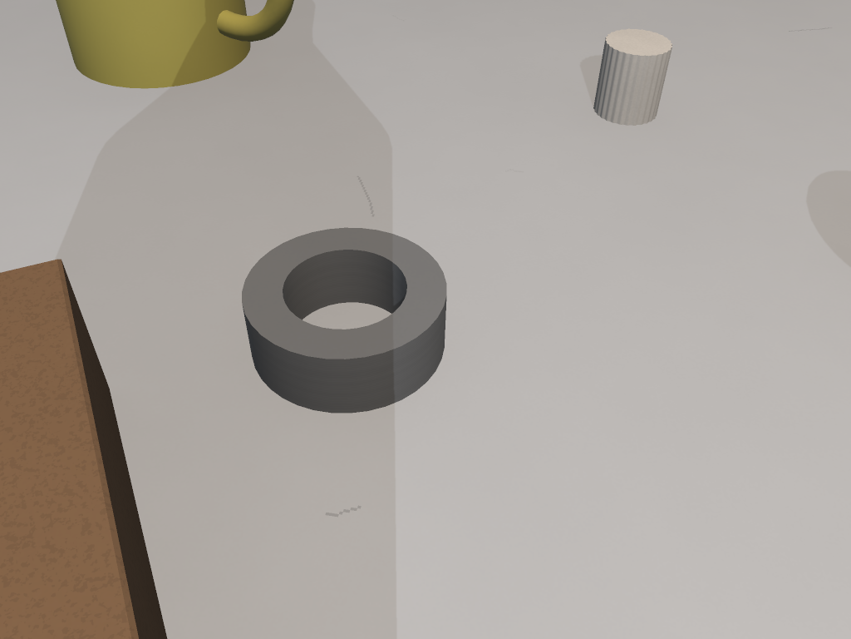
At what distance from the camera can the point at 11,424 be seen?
13.6 centimetres

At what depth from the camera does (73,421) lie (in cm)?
13.7

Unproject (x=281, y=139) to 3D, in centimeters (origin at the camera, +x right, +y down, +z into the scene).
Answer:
(-5.4, -6.8, 29.6)

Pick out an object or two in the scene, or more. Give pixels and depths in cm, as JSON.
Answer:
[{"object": "cap", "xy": [632, 76], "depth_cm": 29.5}]

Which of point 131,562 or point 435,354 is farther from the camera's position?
point 435,354

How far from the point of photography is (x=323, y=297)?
0.223 m

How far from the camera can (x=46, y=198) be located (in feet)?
0.867

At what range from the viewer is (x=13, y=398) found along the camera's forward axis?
0.141 m

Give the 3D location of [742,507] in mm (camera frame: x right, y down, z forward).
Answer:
(71, 42, 177)

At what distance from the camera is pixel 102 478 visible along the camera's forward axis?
12.9 cm

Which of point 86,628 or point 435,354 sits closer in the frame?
point 86,628

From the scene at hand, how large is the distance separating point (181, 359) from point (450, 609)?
9.9 cm

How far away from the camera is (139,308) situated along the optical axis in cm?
22.4

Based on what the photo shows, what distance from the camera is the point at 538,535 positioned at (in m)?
0.171

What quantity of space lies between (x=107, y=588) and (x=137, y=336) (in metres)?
0.112

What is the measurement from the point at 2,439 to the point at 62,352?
0.021 m

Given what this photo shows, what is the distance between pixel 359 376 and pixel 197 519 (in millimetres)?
48

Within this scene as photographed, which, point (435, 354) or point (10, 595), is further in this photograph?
point (435, 354)
